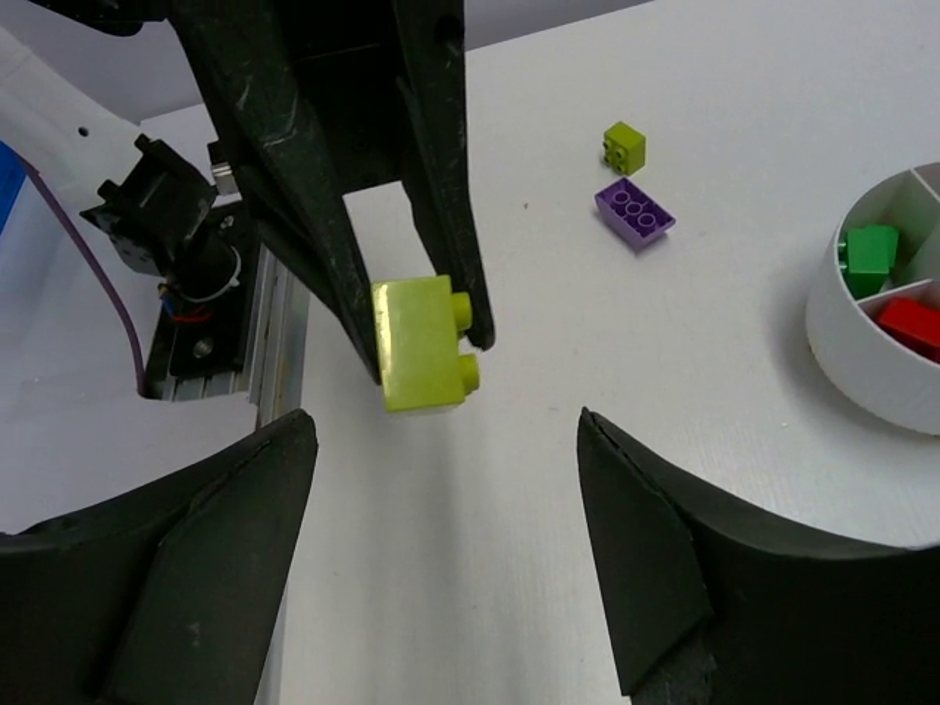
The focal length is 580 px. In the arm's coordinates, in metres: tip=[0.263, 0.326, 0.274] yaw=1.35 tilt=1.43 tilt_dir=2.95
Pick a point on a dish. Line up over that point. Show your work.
Dish: at (859, 366)
Going straight down, the gripper lands at: (446, 425)
Offset right in the image ~ 0.194 m
Offset up in the image ~ 0.105 m
Image right, in the arm's axes = (cos(yaw), sin(yaw)) = (cos(1.35), sin(1.35)) = (0.219, 0.976)
Image up, in the arm's axes = (-sin(yaw), cos(yaw)) = (-0.976, 0.219)
Move = offset right * image right + offset up * image up = 0.194 * (0.219, 0.976) + 0.105 * (-0.976, 0.219) = (-0.060, 0.212) m
Goal = tip + move = (0.263, 0.326) + (-0.060, 0.212) = (0.203, 0.538) m
Distance to move = sqrt((-0.060)**2 + 0.212**2) = 0.220 m
Lined up already (within 0.02 m)? 0.220 >= 0.02, so no
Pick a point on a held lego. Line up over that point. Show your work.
Held lego: at (419, 345)
Going straight down, the gripper lands at: (446, 425)
Offset right in the image ~ -0.003 m
Offset up in the image ~ 0.012 m
Image right, in the arm's axes = (cos(yaw), sin(yaw)) = (cos(1.35), sin(1.35)) = (0.219, 0.976)
Image up, in the arm's axes = (-sin(yaw), cos(yaw)) = (-0.976, 0.219)
Move = offset right * image right + offset up * image up = -0.003 * (0.219, 0.976) + 0.012 * (-0.976, 0.219) = (-0.012, 0.000) m
Goal = tip + move = (0.263, 0.326) + (-0.012, 0.000) = (0.251, 0.326) m
Distance to move = sqrt((-0.012)**2 + 0.000**2) = 0.012 m
Lined up already (within 0.02 m)? 0.012 < 0.02, so yes
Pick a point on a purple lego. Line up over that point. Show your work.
Purple lego: at (635, 210)
Going straight down, the gripper lands at: (446, 425)
Offset right in the image ~ 0.094 m
Offset up in the image ~ 0.284 m
Image right, in the arm's axes = (cos(yaw), sin(yaw)) = (cos(1.35), sin(1.35)) = (0.219, 0.976)
Image up, in the arm's axes = (-sin(yaw), cos(yaw)) = (-0.976, 0.219)
Move = offset right * image right + offset up * image up = 0.094 * (0.219, 0.976) + 0.284 * (-0.976, 0.219) = (-0.257, 0.154) m
Goal = tip + move = (0.263, 0.326) + (-0.257, 0.154) = (0.006, 0.480) m
Distance to move = sqrt((-0.257)**2 + 0.154**2) = 0.300 m
Lined up already (within 0.02 m)? 0.300 >= 0.02, so no
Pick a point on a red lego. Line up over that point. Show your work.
Red lego: at (911, 323)
Going straight down, the gripper lands at: (446, 425)
Offset right in the image ~ 0.208 m
Offset up in the image ~ 0.109 m
Image right, in the arm's axes = (cos(yaw), sin(yaw)) = (cos(1.35), sin(1.35)) = (0.219, 0.976)
Image up, in the arm's axes = (-sin(yaw), cos(yaw)) = (-0.976, 0.219)
Move = offset right * image right + offset up * image up = 0.208 * (0.219, 0.976) + 0.109 * (-0.976, 0.219) = (-0.061, 0.227) m
Goal = tip + move = (0.263, 0.326) + (-0.061, 0.227) = (0.202, 0.553) m
Distance to move = sqrt((-0.061)**2 + 0.227**2) = 0.235 m
Lined up already (within 0.02 m)? 0.235 >= 0.02, so no
